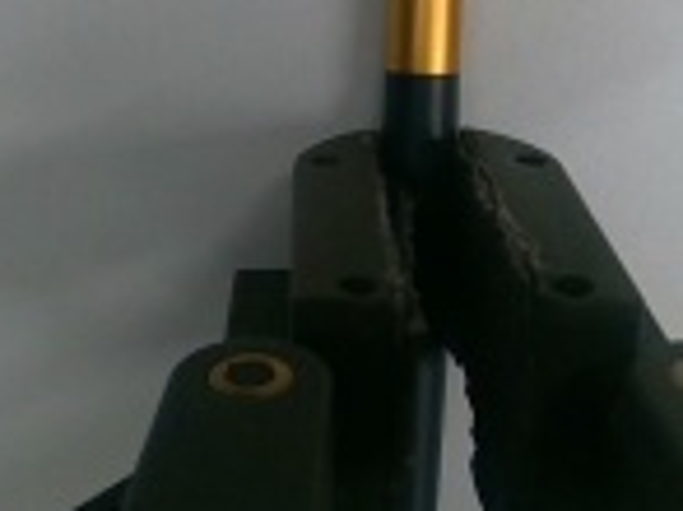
Input: Find the distance between point (606, 81) and the camera. I need it in centimeters. Digits only.
Output: 11.1
Input: Could you check if point (522, 58) is closer to the camera than 20 cm?
Output: Yes.
Input: How far apart are point (374, 85) and point (522, 58) in real space, point to point (centimeters)? Digits only.
Output: 1.8
Input: Let me know the depth of point (257, 25). I need it in centimeters. Digits only.
Output: 10.5
